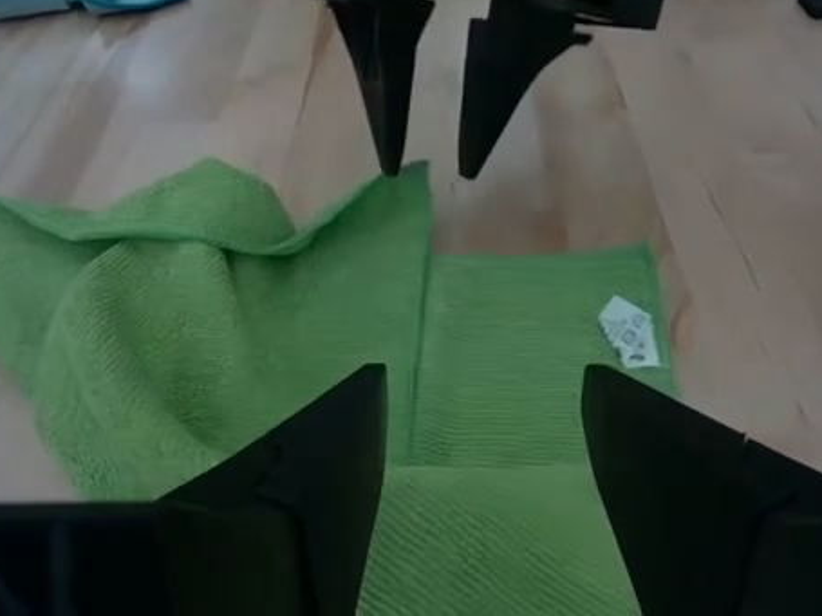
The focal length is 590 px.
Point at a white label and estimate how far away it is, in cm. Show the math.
Position in the image: (629, 333)
Opposite edges: (611, 297), (651, 366)
Apparent span = sqrt((651 - 611)^2 + (366 - 297)^2) = 80 px
Real span ≈ 3.3 cm
Depth = focal length * real span / apparent span = 590 * 3.3 / 80 = 24.3 cm
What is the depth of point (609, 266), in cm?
25.6
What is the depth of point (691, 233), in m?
0.266
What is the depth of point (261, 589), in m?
0.047
